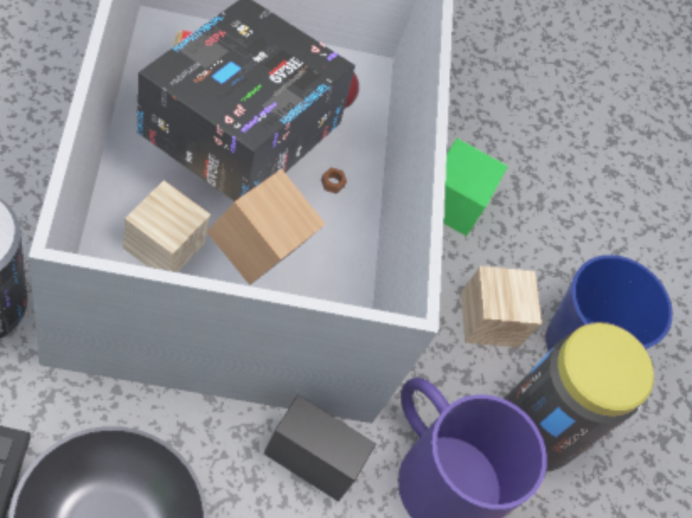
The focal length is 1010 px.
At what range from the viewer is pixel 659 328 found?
81.0 cm

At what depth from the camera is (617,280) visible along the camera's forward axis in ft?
2.761

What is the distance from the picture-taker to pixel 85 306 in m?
0.663

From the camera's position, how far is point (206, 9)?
941 millimetres

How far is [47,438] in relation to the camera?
0.729 metres

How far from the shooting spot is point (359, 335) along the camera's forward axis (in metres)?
0.664

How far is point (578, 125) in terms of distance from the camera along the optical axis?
3.262 feet

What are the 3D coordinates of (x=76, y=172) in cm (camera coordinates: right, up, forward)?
(-18.9, 6.1, 70.3)

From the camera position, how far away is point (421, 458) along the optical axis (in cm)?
72.1

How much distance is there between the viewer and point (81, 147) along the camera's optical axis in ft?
2.314

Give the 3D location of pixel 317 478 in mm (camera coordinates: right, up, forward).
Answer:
(-21, -161, 742)
